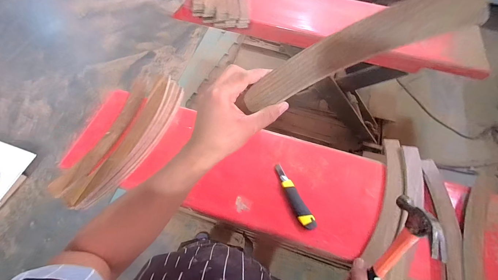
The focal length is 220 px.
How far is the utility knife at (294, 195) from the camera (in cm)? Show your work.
Edges: (274, 167), (313, 229)
Actual span across the line of sight ≈ 20.7 cm
Apparent span = sqrt((313 - 274)^2 + (229 - 167)^2) = 73 px
Distance from the camera = focal length * actual span / apparent span = 220 * 20.7 / 73 = 62.4 cm
